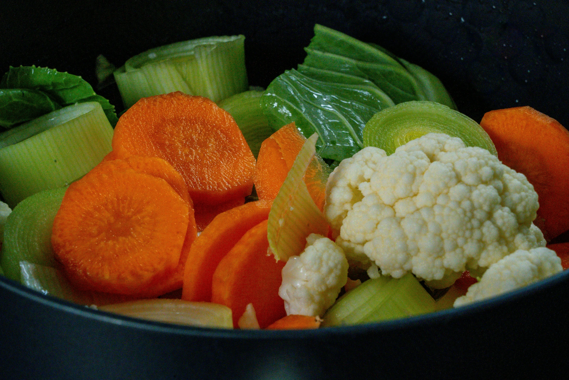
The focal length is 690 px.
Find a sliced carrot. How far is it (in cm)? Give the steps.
Position in the image: (189, 143)
Endpoints: (128, 110), (252, 179)
Size in pixels = sqrt((252 - 128)^2 + (179 - 110)^2) = 142 px
Real size: about 4.3 cm
Distance = focal length * real size / size in pixels = 690 * 4.3 / 142 = 20.9 cm
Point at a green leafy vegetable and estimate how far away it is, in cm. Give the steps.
Position in the image: (324, 110)
Endpoints: (263, 95), (368, 119)
Size in pixels = sqrt((368 - 263)^2 + (119 - 95)^2) = 108 px
Real size: about 3.6 cm
Distance = focal length * real size / size in pixels = 690 * 3.6 / 108 = 23.0 cm
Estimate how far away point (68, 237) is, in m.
0.177
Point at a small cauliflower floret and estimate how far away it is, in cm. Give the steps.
Position in the image: (431, 208)
Endpoints: (326, 203), (535, 214)
Size in pixels = sqrt((535 - 326)^2 + (214 - 203)^2) = 209 px
Real size: about 5.0 cm
Distance = focal length * real size / size in pixels = 690 * 5.0 / 209 = 16.5 cm
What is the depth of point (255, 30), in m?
0.254
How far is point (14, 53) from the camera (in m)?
0.224
